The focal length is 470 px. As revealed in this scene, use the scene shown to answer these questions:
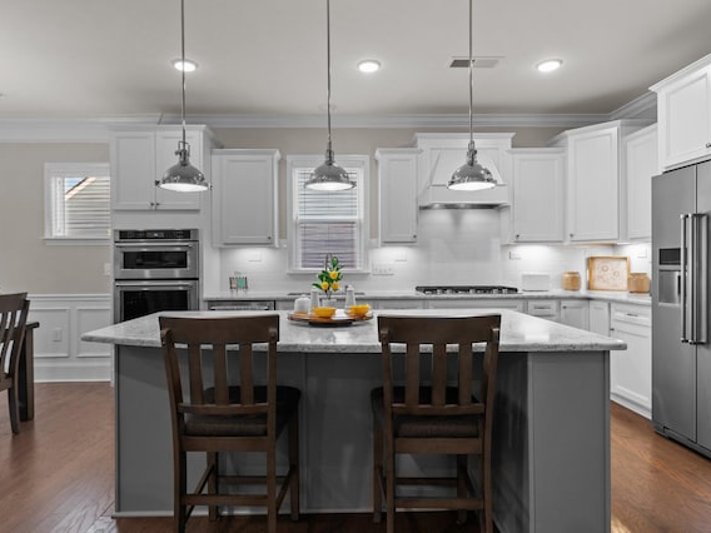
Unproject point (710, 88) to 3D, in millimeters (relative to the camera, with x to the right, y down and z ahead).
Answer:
(2254, -1134, 3040)

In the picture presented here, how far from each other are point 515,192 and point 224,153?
117 inches

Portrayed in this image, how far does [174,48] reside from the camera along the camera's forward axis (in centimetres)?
346

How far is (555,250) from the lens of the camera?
17.1 feet

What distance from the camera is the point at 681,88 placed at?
329 cm

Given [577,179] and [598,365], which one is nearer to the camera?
[598,365]

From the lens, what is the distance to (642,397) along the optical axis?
3812 mm

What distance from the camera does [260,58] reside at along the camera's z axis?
3663 millimetres

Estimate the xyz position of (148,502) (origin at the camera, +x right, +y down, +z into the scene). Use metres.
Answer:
(-1.03, 1.17, 2.32)

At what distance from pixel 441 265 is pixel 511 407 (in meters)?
3.13

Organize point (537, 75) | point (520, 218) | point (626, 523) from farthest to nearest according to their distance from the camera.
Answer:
point (520, 218) > point (537, 75) > point (626, 523)

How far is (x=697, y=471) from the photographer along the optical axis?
2.85m

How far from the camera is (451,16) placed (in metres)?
3.11

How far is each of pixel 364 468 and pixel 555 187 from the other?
3.65 metres

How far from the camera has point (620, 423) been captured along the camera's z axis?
3.70 metres

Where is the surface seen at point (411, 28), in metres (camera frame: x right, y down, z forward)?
(0.38, -1.64, 3.25)

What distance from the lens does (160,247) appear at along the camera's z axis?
440 centimetres

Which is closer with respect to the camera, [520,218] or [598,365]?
[598,365]

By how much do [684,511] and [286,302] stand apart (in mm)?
3256

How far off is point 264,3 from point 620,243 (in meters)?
3.80

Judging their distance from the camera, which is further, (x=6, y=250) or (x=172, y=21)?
(x=6, y=250)

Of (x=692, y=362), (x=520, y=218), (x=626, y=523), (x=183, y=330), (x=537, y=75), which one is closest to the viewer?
(x=183, y=330)

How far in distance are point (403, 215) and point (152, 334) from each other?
10.2ft
